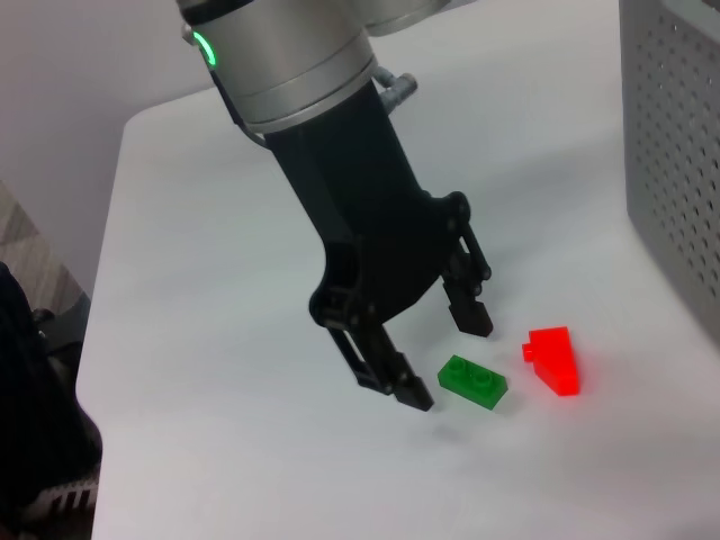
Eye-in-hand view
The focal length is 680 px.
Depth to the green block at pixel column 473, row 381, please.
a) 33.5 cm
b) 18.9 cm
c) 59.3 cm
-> a)
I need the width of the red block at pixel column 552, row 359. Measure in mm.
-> 20 mm
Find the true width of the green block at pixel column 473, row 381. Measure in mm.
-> 17 mm
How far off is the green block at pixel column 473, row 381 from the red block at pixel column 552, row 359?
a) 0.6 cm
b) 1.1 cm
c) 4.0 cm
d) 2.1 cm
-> c)
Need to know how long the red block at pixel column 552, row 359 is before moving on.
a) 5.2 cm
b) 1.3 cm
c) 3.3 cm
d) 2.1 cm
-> c)
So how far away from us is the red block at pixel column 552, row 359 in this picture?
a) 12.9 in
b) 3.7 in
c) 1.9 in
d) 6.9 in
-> a)
